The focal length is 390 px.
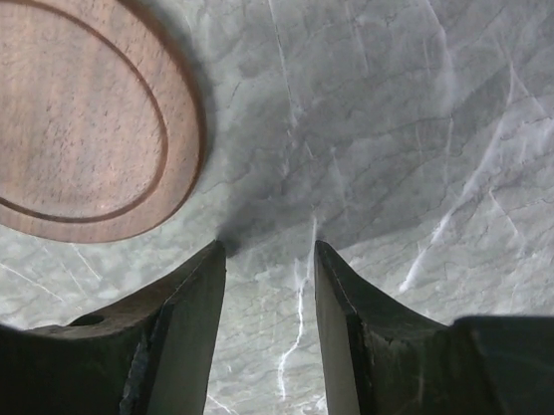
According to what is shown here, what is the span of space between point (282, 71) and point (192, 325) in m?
0.073

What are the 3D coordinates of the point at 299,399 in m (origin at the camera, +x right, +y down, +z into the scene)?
(0.013, 0.109, 0.223)

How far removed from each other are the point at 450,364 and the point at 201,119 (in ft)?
0.322

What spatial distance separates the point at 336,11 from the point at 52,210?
109 mm

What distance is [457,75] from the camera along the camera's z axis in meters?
0.112

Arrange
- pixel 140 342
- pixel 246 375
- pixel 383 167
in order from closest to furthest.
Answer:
pixel 140 342, pixel 383 167, pixel 246 375

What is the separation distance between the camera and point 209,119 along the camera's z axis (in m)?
0.119

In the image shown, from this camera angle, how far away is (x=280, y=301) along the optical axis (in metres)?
0.170

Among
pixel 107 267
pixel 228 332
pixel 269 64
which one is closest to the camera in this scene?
pixel 269 64

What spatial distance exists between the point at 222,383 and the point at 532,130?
185 mm

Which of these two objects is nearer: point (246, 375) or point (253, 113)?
point (253, 113)

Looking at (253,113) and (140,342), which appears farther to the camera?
(253,113)

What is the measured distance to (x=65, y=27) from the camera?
97mm

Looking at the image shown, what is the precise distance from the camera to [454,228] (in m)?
0.147

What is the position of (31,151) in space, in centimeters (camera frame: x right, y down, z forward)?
(-7.4, -1.7, 11.8)

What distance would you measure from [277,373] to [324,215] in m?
0.107

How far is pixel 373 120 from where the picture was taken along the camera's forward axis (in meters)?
0.120

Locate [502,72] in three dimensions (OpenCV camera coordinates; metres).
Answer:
(0.066, -0.039, 0.111)

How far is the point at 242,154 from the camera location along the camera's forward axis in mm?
126

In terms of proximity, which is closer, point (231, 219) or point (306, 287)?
point (231, 219)

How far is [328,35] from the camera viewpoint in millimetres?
104

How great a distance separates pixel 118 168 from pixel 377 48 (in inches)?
3.33

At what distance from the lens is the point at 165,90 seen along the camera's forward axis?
0.354 ft
